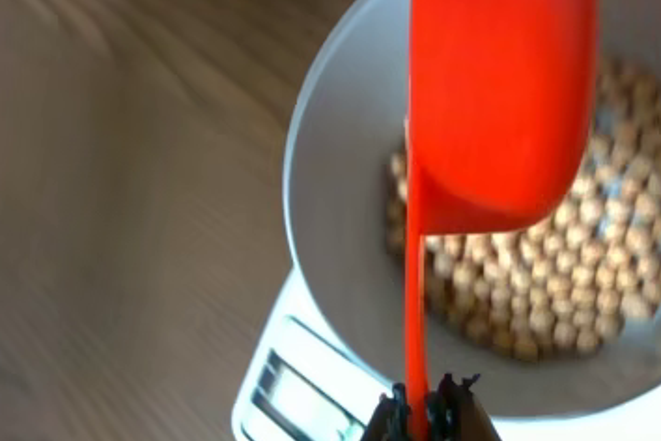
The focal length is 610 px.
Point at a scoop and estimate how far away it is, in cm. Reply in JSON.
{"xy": [501, 28], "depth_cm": 9.1}
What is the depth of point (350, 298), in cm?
16.5
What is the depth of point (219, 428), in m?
0.272
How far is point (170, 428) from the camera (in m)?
0.285
